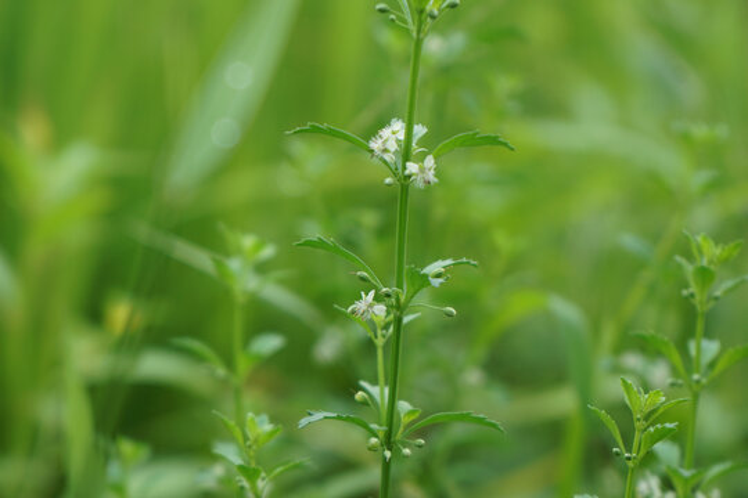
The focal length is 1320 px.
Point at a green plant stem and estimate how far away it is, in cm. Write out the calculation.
Pixel: (694, 392)
Endpoints: (689, 468), (701, 309)
Span in the image = √((701 - 689)² + (468 - 309)²) = 159 px
True span ≈ 3.2 cm
Depth = focal length · true span / span in the image = 1320 · 3.2 / 159 = 26.6 cm
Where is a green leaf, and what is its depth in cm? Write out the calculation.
Pixel: (455, 418)
Endpoints: (403, 433), (497, 422)
Span in the image = √((497 - 403)² + (433 - 422)²) = 95 px
True span ≈ 1.7 cm
Depth = focal length · true span / span in the image = 1320 · 1.7 / 95 = 23.6 cm
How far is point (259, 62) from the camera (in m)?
0.344
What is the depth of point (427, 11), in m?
0.235
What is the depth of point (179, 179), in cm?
29.0
